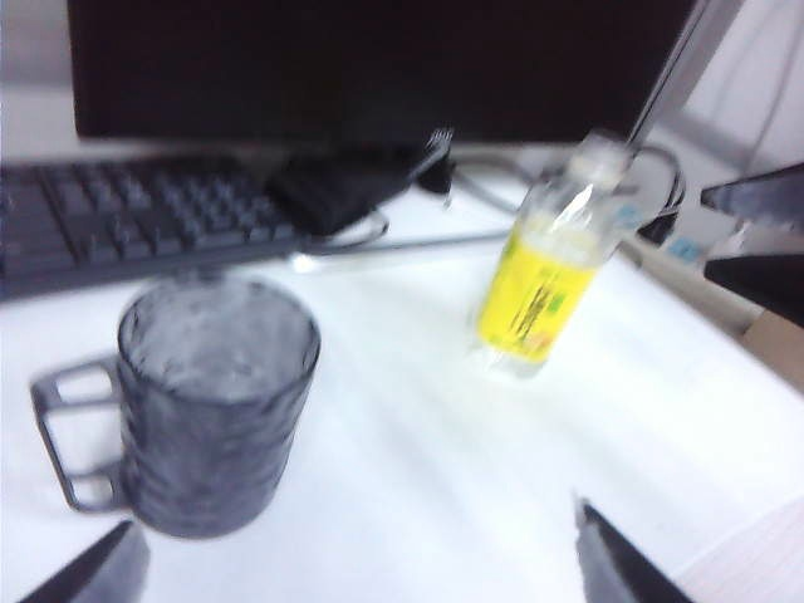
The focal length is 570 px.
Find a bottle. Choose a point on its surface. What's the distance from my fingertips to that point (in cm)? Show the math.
Where the fingertips would meet: pixel (356, 531), depth: about 9.5 cm
Bottle: pixel (565, 233), depth: about 33.1 cm
Forward = object depth - fingertip depth = 33.1 - 9.5 = 23.6 cm
Right of the fingertips: about 9.8 cm
Down from the fingertips: about -7.9 cm
Straight-line distance = sqrt(forward^2 + right^2 + down^2) = sqrt(23.6^2 + 9.8^2 + (-7.9)^2) = 26.7 cm
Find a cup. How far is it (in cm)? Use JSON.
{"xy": [210, 369], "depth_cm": 23.3}
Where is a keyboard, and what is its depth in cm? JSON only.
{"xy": [96, 222], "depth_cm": 36.1}
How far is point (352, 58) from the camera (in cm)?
39.2
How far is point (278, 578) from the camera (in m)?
0.247
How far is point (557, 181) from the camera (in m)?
0.335
